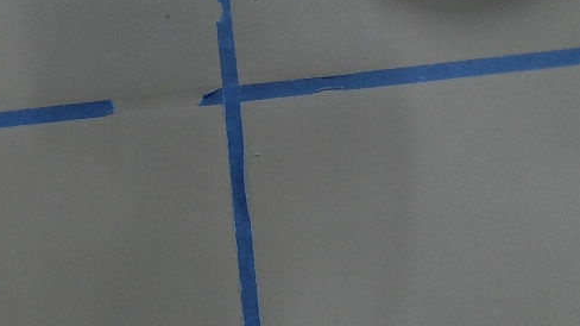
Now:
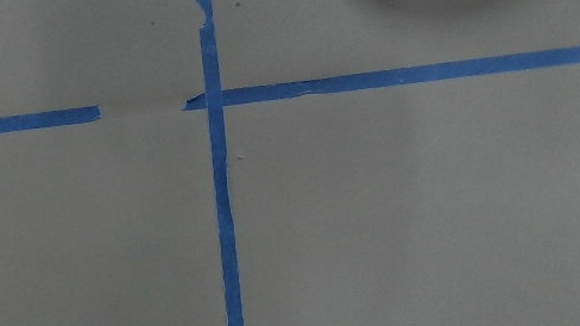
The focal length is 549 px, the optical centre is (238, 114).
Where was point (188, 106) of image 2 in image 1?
[204, 101]
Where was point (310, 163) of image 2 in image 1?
[330, 161]
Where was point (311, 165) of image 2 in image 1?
[331, 164]
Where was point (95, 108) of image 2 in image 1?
[108, 103]
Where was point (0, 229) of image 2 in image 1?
[8, 226]
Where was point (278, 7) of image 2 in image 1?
[298, 2]
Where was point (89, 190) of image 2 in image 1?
[101, 187]
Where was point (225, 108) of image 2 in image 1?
[242, 104]
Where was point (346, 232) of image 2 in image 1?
[366, 232]
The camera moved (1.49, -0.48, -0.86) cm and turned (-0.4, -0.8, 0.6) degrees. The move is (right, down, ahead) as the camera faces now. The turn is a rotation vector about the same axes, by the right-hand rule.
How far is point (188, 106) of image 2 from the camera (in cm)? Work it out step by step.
Match in image 1: (204, 101)
Lens distortion: small
Corrected for the turn = (204, 101) rotated by (0.4, 0.8, -0.6) degrees = (212, 97)
Parallax in x = 212 - 188 = 24 px
Pixels from centre = 212 - 238 = -26 px
Depth = (focal length × move right - pixels from centre × move ahead) / parallax = (549 × 1.49 - (-26) × (-0.86)) / 24 = (818.01 - 22.36) / 24 = 795.65 / 24 = 33.2 cm
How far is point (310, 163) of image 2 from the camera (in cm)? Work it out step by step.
Match in image 1: (330, 161)
Lens distortion: small
Corrected for the turn = (330, 161) rotated by (0.4, 0.8, -0.6) degrees = (338, 156)
Parallax in x = 338 - 310 = 28 px
Pixels from centre = 338 - 238 = 100 px
Depth = (focal length × move right - pixels from centre × move ahead) / parallax = (549 × 1.49 - 100 × (-0.86)) / 28 = (818.01 - (-86)) / 28 = 904.01 / 28 = 32.3 cm
